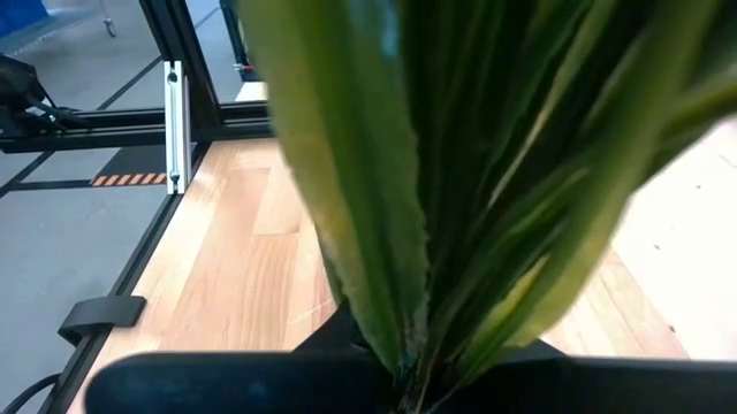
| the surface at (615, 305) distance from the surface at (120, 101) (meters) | 3.00 |
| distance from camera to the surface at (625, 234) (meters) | 0.33 |
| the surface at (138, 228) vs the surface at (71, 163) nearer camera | surface at (138, 228) |
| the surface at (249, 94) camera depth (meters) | 0.57 |
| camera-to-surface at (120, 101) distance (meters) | 2.48 |
